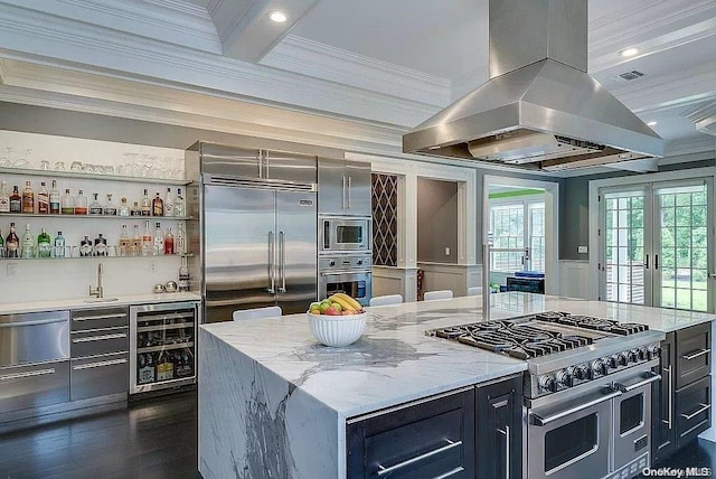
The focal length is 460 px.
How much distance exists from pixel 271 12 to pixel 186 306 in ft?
8.83

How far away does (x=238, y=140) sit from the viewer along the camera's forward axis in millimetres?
5004

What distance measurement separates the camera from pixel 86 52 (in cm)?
301

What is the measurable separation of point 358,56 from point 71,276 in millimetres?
3255

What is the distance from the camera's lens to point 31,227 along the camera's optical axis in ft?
13.1

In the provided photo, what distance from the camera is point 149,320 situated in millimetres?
4051

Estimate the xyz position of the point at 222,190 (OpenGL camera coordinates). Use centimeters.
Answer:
(-128, 46, -430)

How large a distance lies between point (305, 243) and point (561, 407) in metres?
3.26

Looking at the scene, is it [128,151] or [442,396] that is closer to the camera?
[442,396]

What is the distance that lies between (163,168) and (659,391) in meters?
4.42

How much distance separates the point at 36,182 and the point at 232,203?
165cm

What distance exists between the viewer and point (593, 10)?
305 centimetres

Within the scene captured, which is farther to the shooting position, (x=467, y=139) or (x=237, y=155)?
(x=237, y=155)

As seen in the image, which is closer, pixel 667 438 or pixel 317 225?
pixel 667 438

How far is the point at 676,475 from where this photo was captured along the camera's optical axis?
2674mm

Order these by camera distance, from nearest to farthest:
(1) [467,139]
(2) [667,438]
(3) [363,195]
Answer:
(1) [467,139] → (2) [667,438] → (3) [363,195]

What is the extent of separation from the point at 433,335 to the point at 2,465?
9.07ft

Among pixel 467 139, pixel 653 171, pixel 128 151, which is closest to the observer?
pixel 467 139

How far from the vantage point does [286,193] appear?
4.71 m

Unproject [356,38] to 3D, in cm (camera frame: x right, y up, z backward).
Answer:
(-1, 155, -352)

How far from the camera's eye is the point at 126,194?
4.39 m

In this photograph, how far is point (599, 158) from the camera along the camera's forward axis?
279cm

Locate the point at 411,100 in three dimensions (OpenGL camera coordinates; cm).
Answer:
(52, 137, -449)
